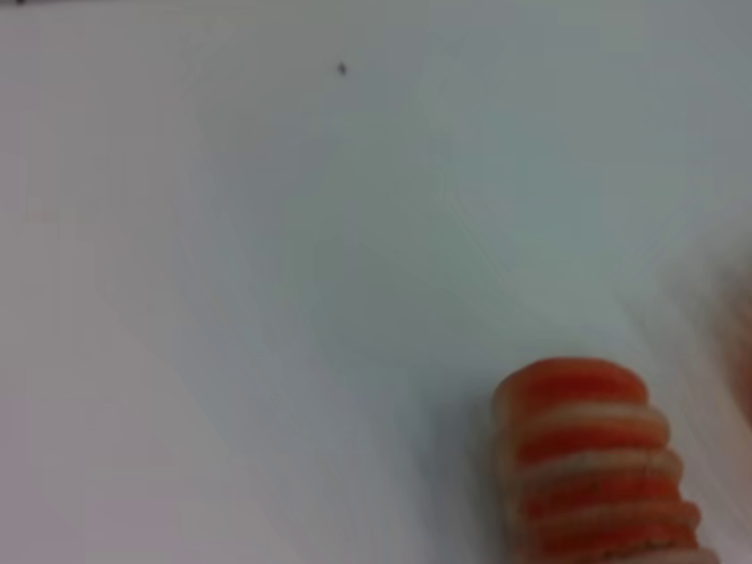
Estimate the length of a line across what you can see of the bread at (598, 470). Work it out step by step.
Actual span ≈ 5.7 cm
Edge pixels: (496, 470), (681, 470)
Apparent span = 681 − 496 = 185 px
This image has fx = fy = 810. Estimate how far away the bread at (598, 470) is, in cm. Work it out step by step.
Distance = focal length × actual span ÷ apparent span = 810 × 5.7 ÷ 185 = 25.0 cm
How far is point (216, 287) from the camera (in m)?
0.289
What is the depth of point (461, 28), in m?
0.421
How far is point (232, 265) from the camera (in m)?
0.296
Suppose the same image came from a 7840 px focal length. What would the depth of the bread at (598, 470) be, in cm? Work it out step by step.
Distance = focal length × actual span ÷ apparent span = 7840 × 5.7 ÷ 185 = 241.6 cm
